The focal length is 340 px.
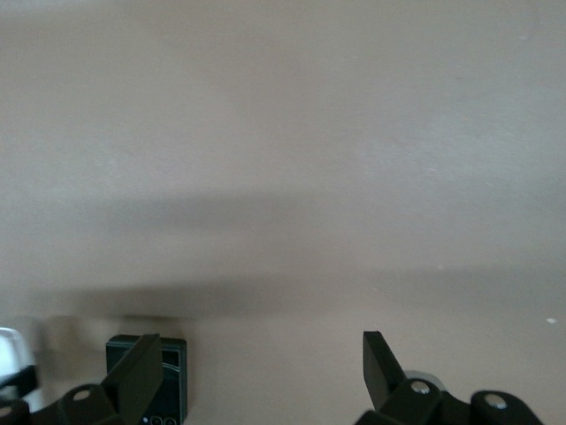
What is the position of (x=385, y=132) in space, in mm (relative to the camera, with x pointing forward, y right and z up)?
(281, 82, 67)

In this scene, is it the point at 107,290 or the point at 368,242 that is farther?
the point at 107,290

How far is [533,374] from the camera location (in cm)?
28.6

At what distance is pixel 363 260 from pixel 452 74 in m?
0.167

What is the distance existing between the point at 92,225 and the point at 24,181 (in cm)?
7.9

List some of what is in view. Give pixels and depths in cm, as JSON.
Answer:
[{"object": "phone", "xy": [170, 376], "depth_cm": 30.2}]

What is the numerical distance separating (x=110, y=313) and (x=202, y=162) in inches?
6.71

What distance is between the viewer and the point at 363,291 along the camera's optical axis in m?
0.296

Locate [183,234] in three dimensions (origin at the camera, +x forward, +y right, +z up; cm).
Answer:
(30.9, -9.2, -1.8)

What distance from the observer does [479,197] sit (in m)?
0.278

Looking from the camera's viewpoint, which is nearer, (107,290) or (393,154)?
(393,154)

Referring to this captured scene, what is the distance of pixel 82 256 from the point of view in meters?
0.323

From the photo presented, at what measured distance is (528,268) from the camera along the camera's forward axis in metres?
0.279

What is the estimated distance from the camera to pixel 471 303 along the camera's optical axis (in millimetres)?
287

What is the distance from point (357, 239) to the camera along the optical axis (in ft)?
0.959

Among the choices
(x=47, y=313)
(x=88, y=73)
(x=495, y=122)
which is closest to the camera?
(x=495, y=122)

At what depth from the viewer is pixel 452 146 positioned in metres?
0.277

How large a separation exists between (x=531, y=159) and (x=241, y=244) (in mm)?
247
